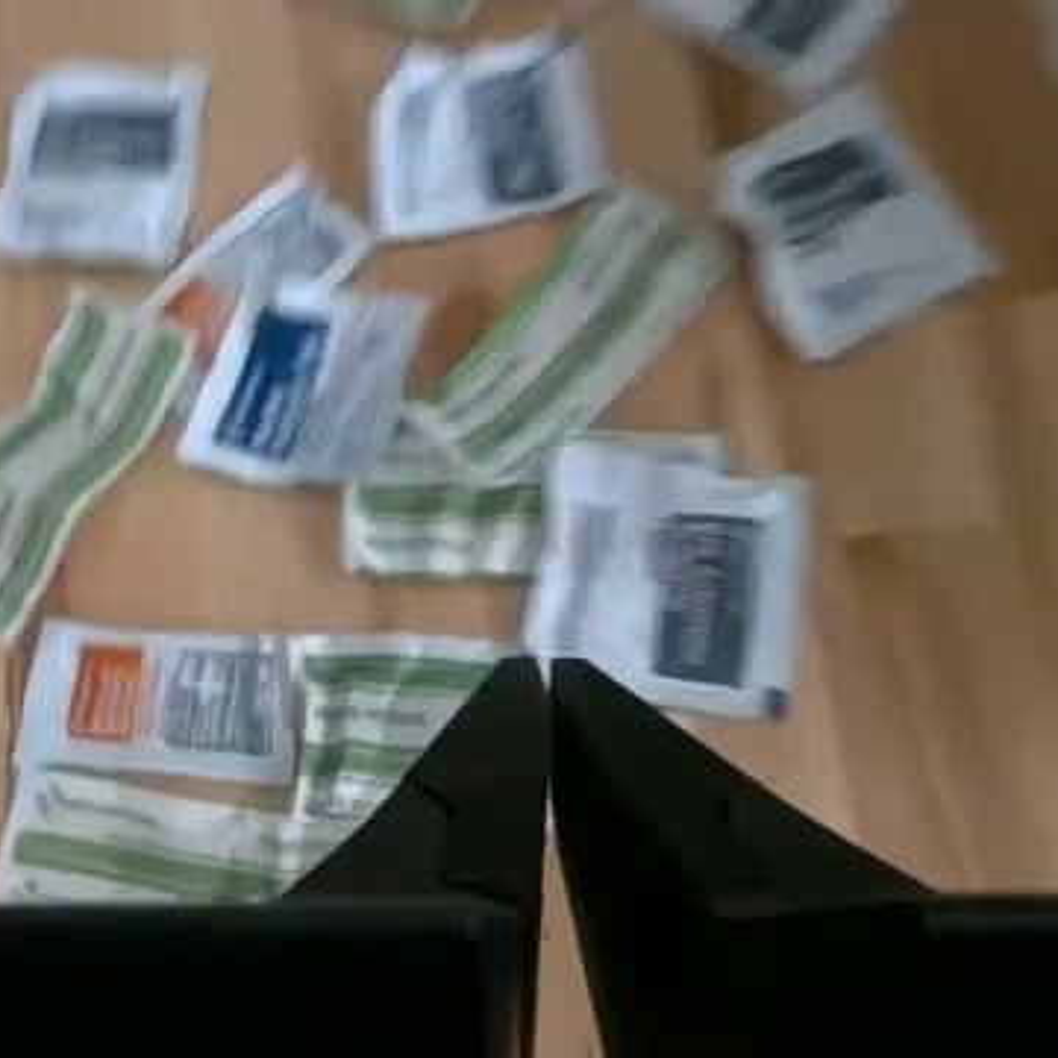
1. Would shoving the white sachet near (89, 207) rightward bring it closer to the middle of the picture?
yes
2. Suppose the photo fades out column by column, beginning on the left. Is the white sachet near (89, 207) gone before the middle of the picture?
yes
